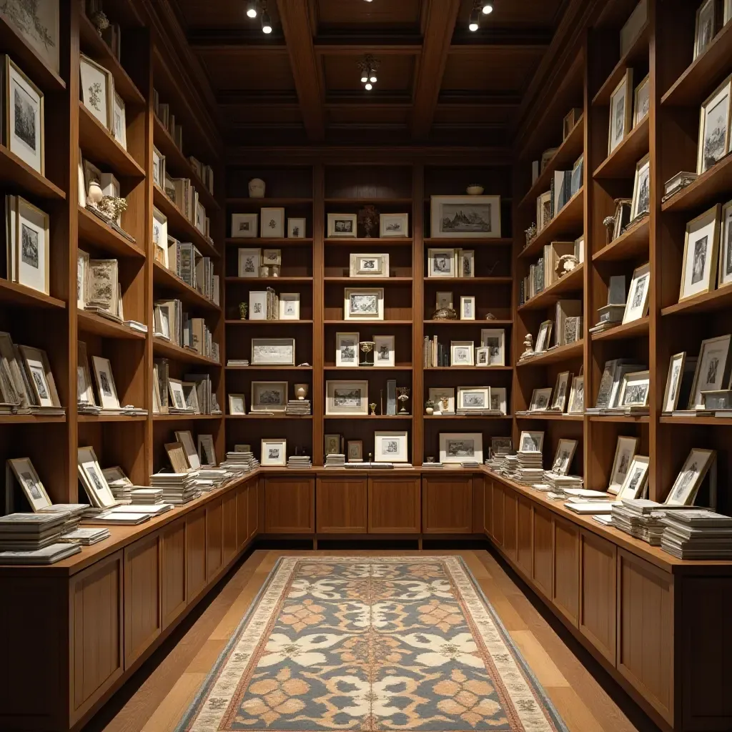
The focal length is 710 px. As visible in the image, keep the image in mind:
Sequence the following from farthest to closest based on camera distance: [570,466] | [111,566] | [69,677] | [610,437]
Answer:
1. [570,466]
2. [610,437]
3. [111,566]
4. [69,677]

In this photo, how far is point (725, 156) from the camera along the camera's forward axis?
2830 mm

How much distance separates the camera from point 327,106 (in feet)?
20.5

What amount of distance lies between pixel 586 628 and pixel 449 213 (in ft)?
14.6

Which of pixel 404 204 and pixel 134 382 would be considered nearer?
pixel 134 382

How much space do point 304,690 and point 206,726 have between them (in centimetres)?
52

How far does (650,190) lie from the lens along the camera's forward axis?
3521 millimetres

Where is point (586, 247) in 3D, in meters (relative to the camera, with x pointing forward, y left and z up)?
(4.53, -1.40, 0.75)

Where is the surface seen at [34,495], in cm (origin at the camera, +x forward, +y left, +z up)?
(310, 144, -56)

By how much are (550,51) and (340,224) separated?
2.63m

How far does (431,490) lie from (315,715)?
370 centimetres

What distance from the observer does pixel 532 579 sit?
4.74m

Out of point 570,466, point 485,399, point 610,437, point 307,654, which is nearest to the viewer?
point 307,654

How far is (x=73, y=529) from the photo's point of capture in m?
2.91

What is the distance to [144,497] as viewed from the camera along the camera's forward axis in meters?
3.94

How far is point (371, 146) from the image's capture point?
695cm

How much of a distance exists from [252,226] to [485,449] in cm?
320

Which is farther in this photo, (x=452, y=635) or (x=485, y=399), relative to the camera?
(x=485, y=399)

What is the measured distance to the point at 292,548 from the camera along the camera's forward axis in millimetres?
6758

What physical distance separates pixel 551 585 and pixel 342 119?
460 centimetres

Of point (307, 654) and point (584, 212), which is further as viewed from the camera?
point (584, 212)

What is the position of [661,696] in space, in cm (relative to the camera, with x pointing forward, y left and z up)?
(260, -108, -121)

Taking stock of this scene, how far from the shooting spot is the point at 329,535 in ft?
21.8
